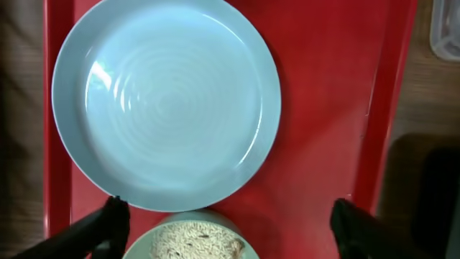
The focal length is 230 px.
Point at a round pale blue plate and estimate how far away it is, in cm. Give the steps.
Position in the image: (169, 101)
Edge pixels: (52, 106), (281, 106)
Size in pixels = 281 - 52 = 229 px
Physical size ~ 19.2 cm
Depth = focal length * physical size / size in pixels = 230 * 19.2 / 229 = 19.3 cm
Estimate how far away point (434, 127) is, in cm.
22.7
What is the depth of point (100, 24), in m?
0.19
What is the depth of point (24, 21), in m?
0.20
